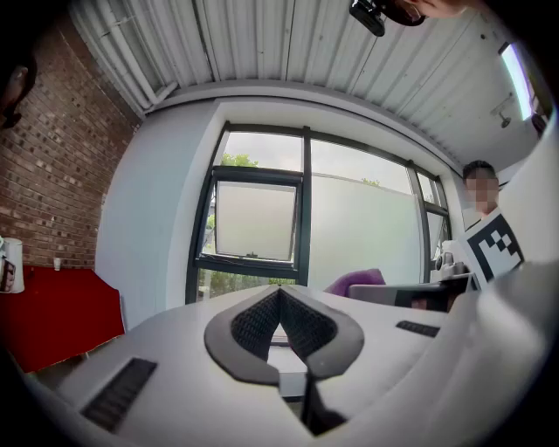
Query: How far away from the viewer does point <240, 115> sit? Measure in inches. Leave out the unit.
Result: 47.0
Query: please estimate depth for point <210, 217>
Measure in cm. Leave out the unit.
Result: 120.7
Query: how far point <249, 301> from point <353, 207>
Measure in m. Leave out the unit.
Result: 1.407
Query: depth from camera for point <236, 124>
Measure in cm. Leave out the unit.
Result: 132.1
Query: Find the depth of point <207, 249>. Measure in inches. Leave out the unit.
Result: 44.9
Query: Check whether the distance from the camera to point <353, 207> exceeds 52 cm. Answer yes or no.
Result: yes
